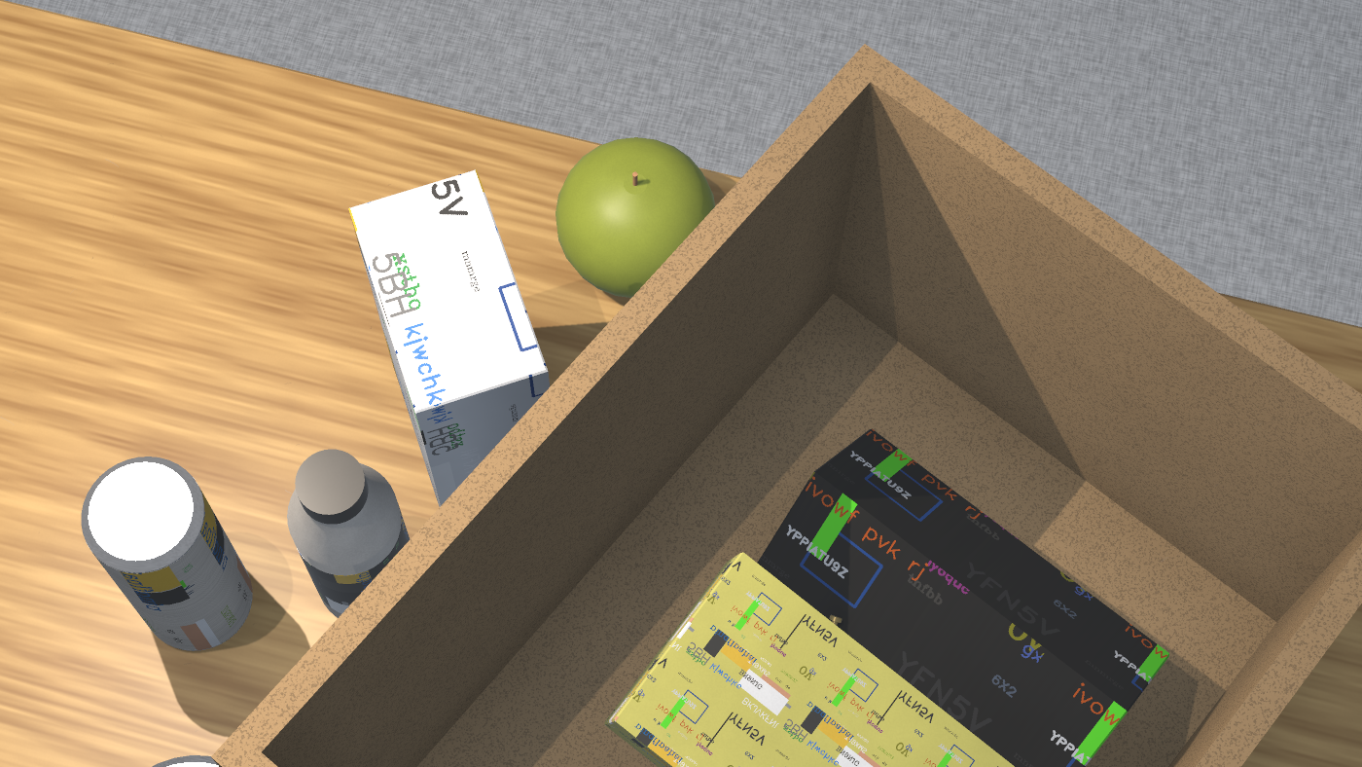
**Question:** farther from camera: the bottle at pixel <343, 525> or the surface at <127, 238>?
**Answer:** The surface at <127, 238>.

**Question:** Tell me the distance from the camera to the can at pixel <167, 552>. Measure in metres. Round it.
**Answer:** ~0.96 metres.

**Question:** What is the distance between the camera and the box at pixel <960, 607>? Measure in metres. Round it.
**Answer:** ~1.00 metres.

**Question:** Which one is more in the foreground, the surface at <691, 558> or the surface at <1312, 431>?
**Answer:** The surface at <1312, 431>.

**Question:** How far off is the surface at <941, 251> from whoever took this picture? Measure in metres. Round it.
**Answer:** ~1.03 metres.

